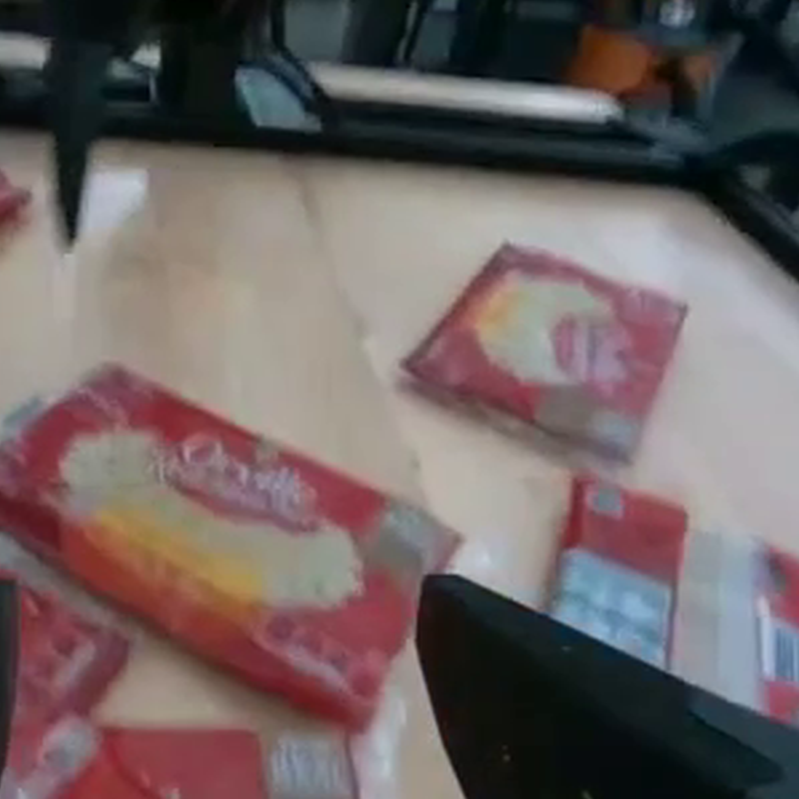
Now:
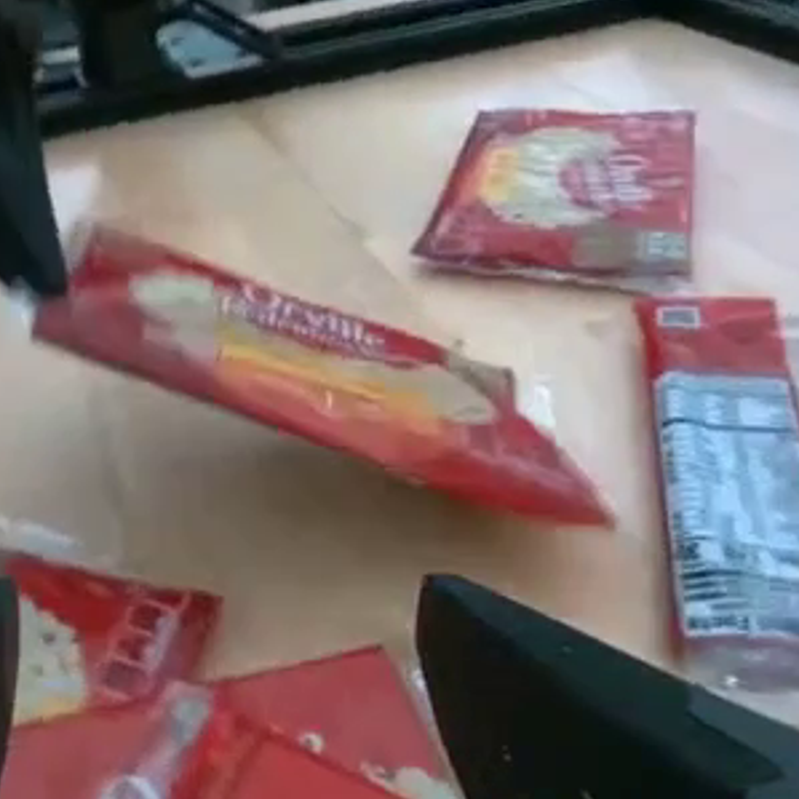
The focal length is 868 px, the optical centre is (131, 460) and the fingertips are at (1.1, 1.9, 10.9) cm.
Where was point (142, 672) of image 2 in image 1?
[50, 695]
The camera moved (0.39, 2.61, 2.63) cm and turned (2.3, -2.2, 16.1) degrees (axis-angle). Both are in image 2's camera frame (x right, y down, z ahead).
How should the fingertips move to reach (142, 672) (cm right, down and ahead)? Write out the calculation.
In image 1: (50, 695)
Lens distortion: small
With the camera's turn undone = (50, 695) rotated by (-2.3, 2.2, -16.1) degrees = (156, 741)
Shift in y = 741 - 672 = 69 px
Pixels from centre = 741 - 460 = 281 px
Depth = (focal length · move down - pixels from centre · move ahead) / shift = (868 · 2.61 - 281 · 2.63) / 69 = (2265.48 - 739.03) / 69 = 1526.45 / 69 = 22.1 cm
Right of the camera = (x - centre x) · depth / focal length = (142 - 131) · 22.1 / 868 = 0.3 cm
Down from the camera = (y - centre y) · depth / focal length = (672 - 460) · 22.1 / 868 = 5.4 cm
Offset = (right, down, depth) - fingertips = (0.3, 5.4, 22.1) - (1.1, 1.9, 10.9) = (-0.8, 3.5, 11.2) cm
Between the fingers? no
